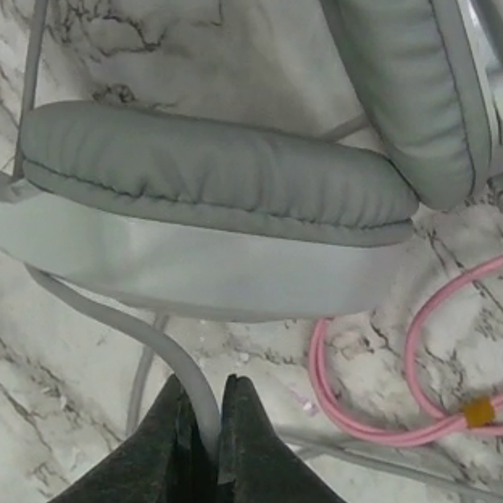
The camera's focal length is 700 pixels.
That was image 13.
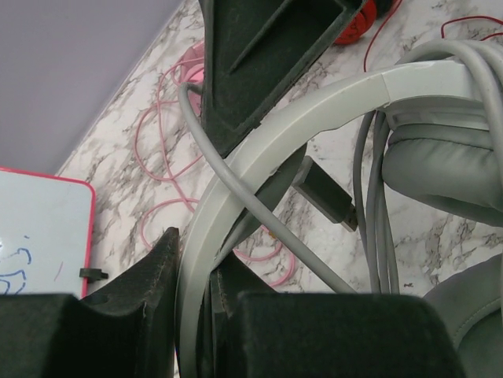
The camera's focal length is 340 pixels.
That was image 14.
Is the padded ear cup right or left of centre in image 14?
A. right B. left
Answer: A
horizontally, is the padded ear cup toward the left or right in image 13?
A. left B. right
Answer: A
